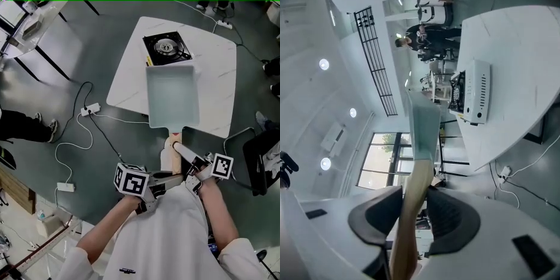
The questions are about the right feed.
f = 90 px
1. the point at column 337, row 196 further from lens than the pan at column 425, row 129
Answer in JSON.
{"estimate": true}
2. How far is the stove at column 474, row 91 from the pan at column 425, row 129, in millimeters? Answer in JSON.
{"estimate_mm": 356}
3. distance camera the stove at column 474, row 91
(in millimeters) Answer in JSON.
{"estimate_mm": 315}
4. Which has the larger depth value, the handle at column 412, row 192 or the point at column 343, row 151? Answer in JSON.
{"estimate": "point at column 343, row 151"}
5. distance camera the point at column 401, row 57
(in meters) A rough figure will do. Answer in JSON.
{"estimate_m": 3.47}
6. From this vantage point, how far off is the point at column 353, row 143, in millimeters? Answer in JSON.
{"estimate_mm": 4516}
